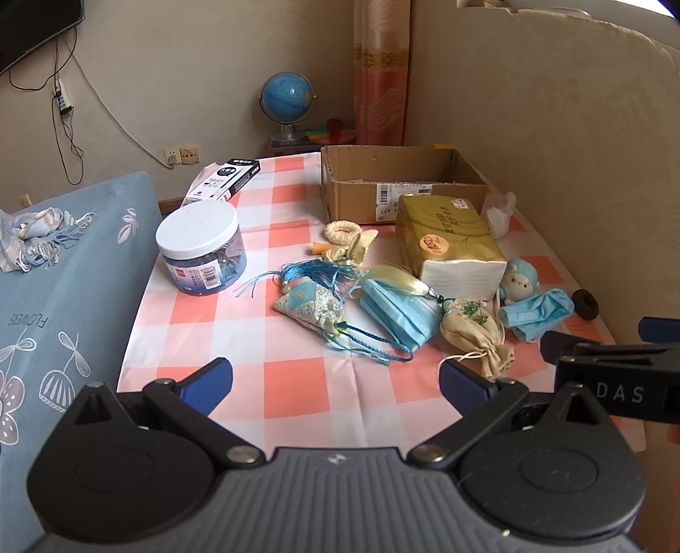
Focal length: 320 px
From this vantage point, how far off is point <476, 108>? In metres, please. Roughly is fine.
Point <476, 108> has a depth from the camera of 0.55 m.

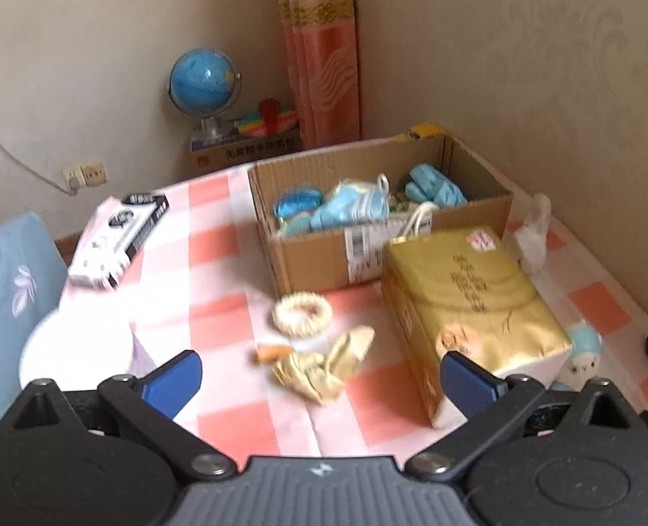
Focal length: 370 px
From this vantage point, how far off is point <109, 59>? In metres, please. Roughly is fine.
Point <109, 59> has a depth from the camera of 0.94 m.

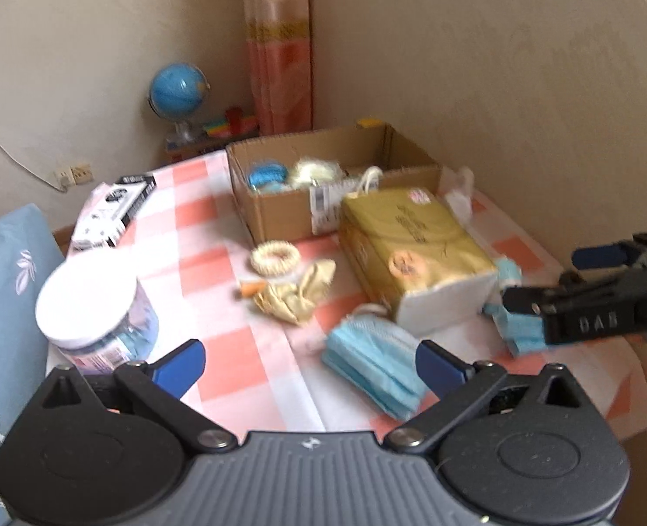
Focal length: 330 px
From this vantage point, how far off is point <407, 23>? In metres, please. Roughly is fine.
Point <407, 23> has a depth from the camera of 0.45 m.

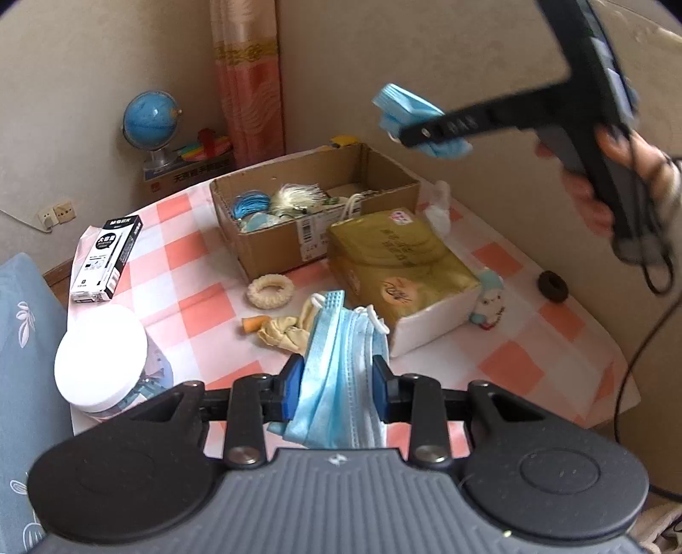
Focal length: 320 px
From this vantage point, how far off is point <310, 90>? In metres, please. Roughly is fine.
Point <310, 90> has a depth from the camera of 0.69 m.

